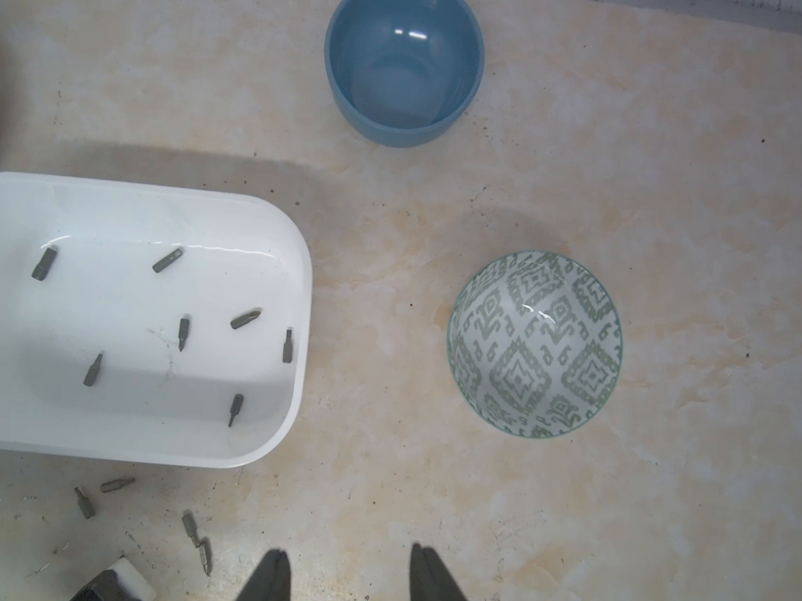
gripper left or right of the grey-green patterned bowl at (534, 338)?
left
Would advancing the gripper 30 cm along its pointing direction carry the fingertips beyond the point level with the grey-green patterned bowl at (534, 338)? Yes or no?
yes
